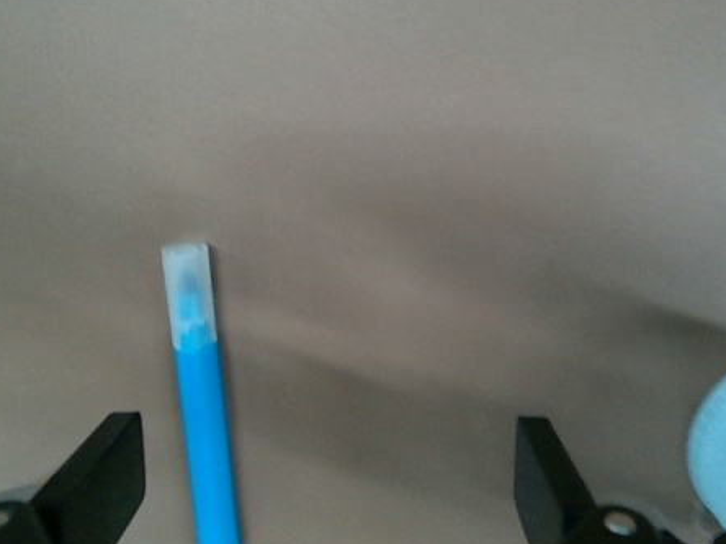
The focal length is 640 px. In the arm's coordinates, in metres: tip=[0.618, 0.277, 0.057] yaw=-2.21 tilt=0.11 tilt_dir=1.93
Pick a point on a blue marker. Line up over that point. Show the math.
Blue marker: pixel (187, 263)
Where the gripper would land: (356, 334)
Gap right in the image ≈ -0.057 m
Gap up in the image ≈ 0.028 m
Image right, in the arm's axes = (cos(yaw), sin(yaw)) = (cos(-2.21), sin(-2.21)) = (-0.597, -0.803)
Image up, in the arm's axes = (-sin(yaw), cos(yaw)) = (0.803, -0.597)
Move = gap right * image right + gap up * image up = -0.057 * (-0.597, -0.803) + 0.028 * (0.803, -0.597) = (0.057, 0.029) m
Goal = tip + move = (0.618, 0.277) + (0.057, 0.029) = (0.675, 0.306) m
Distance to move = sqrt(0.057^2 + 0.029^2) = 0.064 m
Lined up already (within 0.02 m)? 0.064 >= 0.02, so no
